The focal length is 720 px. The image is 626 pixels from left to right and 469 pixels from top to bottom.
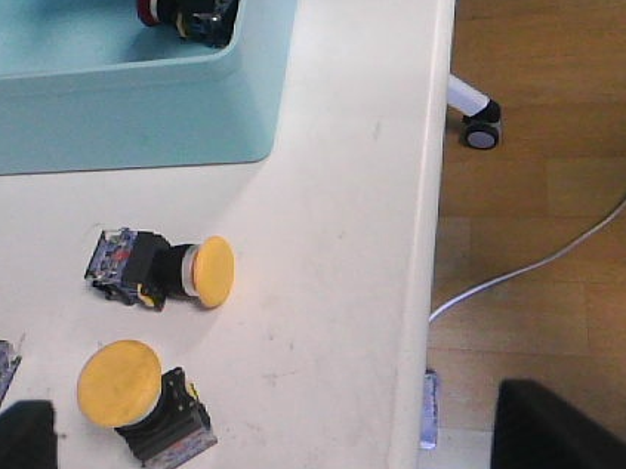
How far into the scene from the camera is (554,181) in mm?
1255

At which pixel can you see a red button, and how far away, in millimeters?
[173,8], 483 millimeters

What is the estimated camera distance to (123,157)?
450mm

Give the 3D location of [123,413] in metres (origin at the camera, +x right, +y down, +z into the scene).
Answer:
(-0.079, 0.074, 0.304)

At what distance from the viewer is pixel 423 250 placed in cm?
39.2

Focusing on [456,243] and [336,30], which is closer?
[336,30]

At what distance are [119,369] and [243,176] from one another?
163 mm

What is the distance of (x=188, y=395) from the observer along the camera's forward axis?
33.7cm

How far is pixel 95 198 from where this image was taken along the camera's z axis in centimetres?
46.0

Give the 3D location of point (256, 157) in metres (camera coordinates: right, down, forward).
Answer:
(-0.034, -0.047, 0.439)

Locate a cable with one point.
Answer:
(585,237)

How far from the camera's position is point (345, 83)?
0.463 m

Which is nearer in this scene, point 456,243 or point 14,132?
point 14,132

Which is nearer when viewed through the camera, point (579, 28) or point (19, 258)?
point (19, 258)

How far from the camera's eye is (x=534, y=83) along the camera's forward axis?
1369 mm

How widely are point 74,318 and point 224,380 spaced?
0.104m

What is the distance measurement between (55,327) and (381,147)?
217mm

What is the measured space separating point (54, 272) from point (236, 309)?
0.403ft

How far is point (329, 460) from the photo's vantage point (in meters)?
0.345
